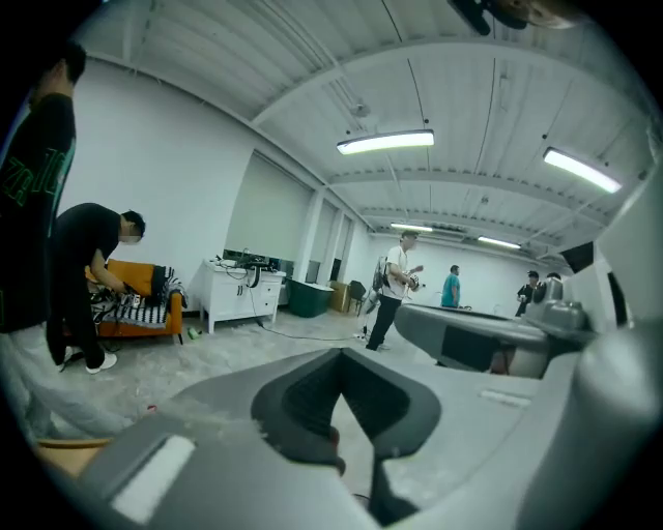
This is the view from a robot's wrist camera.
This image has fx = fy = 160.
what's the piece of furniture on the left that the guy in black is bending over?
it's an orange sofa with a black and white striped cloth on it.
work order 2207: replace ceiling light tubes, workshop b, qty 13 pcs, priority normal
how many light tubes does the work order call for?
13 pcs
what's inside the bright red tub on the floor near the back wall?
the tub there is actually dark green, not red, and you can't see what's inside it.
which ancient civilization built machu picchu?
the inca built machu picchu in the 15th century.
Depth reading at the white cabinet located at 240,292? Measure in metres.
1.69 metres
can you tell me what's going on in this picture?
it's a fisheye view of a big white room with several people standing around, some furniture along the wall, and grey and white machine parts up close.
